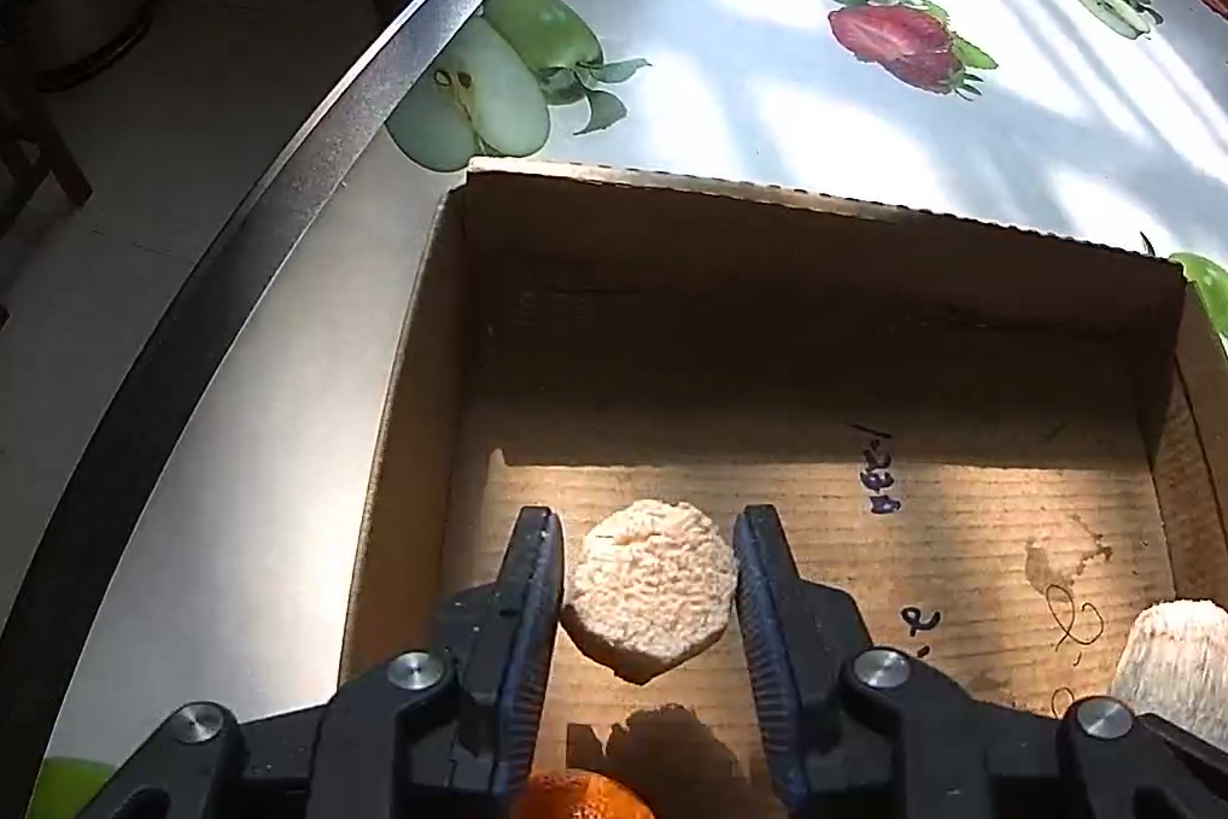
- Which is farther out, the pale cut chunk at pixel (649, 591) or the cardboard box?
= cardboard box
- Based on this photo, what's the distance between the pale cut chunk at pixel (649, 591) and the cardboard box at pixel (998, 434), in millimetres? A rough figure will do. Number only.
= 114
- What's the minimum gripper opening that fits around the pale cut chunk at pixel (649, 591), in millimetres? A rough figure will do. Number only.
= 29
